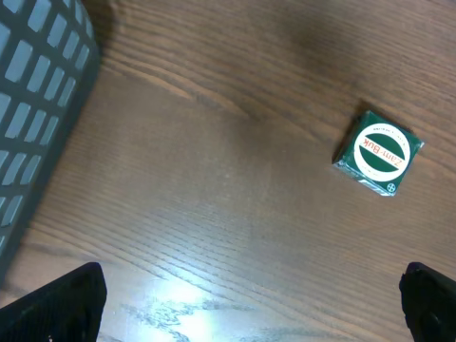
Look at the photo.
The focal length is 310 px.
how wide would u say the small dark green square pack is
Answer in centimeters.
6.3 centimetres.
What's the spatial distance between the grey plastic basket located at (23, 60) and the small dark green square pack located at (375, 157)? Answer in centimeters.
29.3 centimetres.
